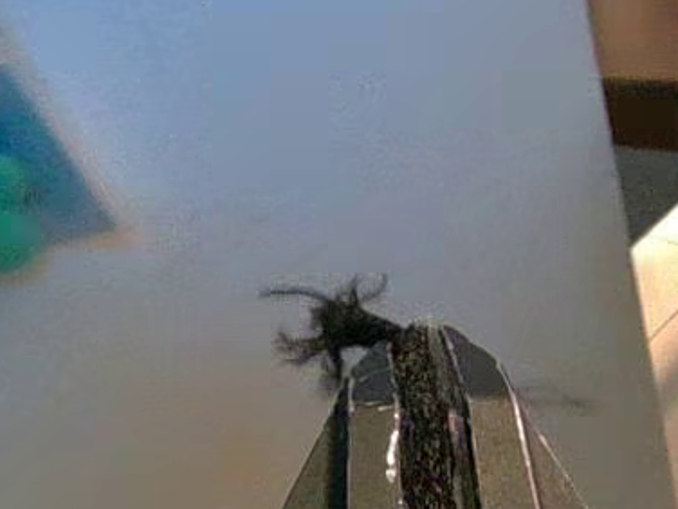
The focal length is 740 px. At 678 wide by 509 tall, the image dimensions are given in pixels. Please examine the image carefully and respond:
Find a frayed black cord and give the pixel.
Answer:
[338, 323]

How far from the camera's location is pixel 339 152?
1.416 ft

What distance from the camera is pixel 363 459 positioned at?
7.8 cm

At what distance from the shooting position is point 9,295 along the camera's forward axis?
0.34 metres

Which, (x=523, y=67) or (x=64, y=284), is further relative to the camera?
(x=523, y=67)

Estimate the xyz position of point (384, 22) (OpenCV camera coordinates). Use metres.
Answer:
(0.027, -0.133, 0.427)

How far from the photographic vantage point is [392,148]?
0.45 meters

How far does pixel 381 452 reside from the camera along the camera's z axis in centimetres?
7.8

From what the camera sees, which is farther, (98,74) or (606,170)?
(606,170)

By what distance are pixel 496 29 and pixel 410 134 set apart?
9.2cm

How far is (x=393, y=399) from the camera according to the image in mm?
86

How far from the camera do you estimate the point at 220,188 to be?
39.4 centimetres

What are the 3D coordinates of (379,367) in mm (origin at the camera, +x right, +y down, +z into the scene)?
(5, 14, 94)

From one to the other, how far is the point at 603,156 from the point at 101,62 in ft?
1.27

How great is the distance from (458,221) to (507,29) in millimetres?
127

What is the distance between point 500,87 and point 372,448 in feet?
1.45

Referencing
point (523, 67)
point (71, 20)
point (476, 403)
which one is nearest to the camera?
point (476, 403)

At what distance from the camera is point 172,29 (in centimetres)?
36.0
